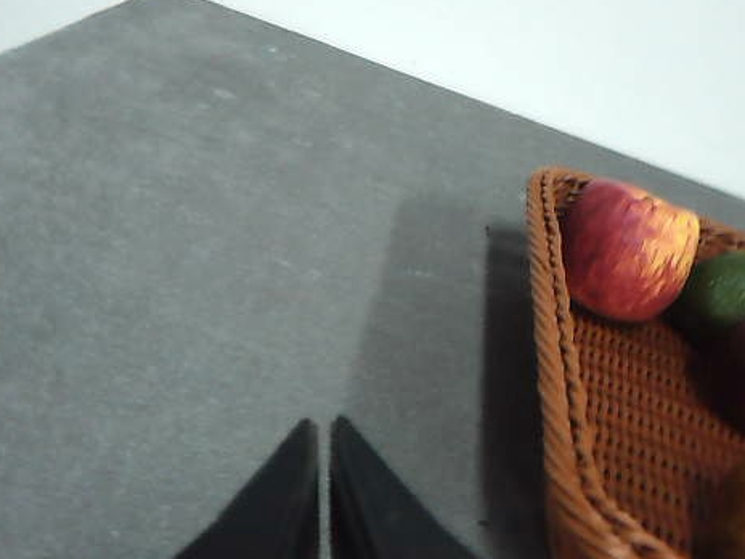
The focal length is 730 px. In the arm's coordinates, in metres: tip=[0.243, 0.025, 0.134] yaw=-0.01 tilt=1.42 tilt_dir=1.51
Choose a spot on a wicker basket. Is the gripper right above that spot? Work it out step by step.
Wicker basket: at (569, 487)
Going straight down, the gripper lands: below the image
Gap right in the image ≈ 0.090 m
Gap up in the image ≈ 0.063 m
Image right, in the arm's axes = (cos(yaw), sin(yaw)) = (cos(-0.01), sin(-0.01)) = (1.000, -0.010)
Image up, in the arm's axes = (-sin(yaw), cos(yaw)) = (0.010, 1.000)
Move = gap right × image right + gap up × image up = 0.090 × (1.000, -0.010) + 0.063 × (0.010, 1.000) = (0.091, 0.062) m
Goal = tip + move = (0.243, 0.025) + (0.091, 0.062) = (0.334, 0.087) m
Length of the move = √(0.091² + 0.062²) = 0.110 m
Lined up (within 0.02 m)? 0.110 ≥ 0.02, so no
